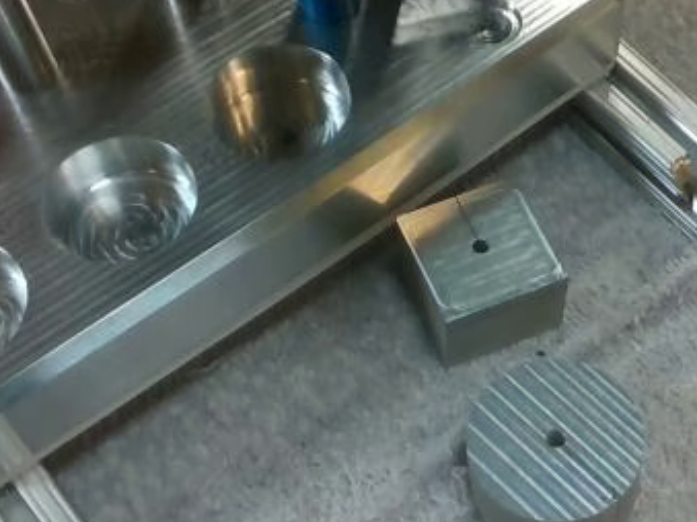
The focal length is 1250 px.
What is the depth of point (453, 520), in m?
0.359
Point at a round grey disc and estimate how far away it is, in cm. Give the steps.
Location: (554, 438)
Edge pixels: (467, 458), (644, 458)
Size in pixels = 644 - 467 = 177 px
True size ≈ 4.8 cm
Distance = focal length × true size / size in pixels = 1250 × 4.8 / 177 = 33.9 cm
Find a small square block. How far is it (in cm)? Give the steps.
Location: (490, 276)
Edge pixels: (461, 197), (513, 344)
Size in pixels = √((513 - 461)² + (344 - 197)²) = 156 px
True size ≈ 4.7 cm
Distance = focal length × true size / size in pixels = 1250 × 4.7 / 156 = 37.7 cm
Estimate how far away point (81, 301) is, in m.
0.326
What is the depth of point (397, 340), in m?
0.386
